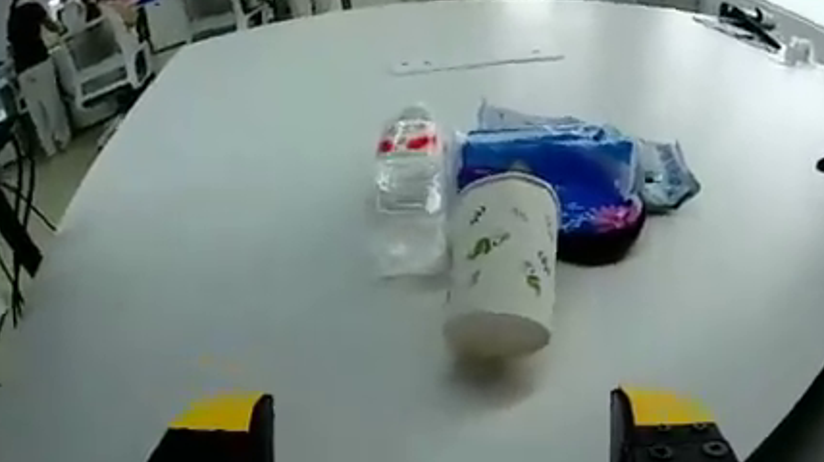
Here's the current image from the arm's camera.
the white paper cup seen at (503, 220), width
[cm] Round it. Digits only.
5
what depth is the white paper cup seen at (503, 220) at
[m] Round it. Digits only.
0.21
